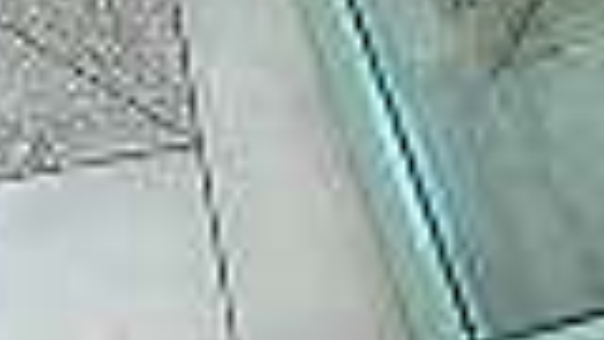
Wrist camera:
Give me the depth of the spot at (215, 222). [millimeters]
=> about 1242 mm
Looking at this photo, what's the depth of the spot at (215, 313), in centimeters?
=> about 120.6 cm
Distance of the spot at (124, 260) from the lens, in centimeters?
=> about 124.0 cm
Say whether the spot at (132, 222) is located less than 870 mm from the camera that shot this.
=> no
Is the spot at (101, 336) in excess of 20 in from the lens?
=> yes
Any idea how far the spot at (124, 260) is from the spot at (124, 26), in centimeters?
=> about 42.9 cm
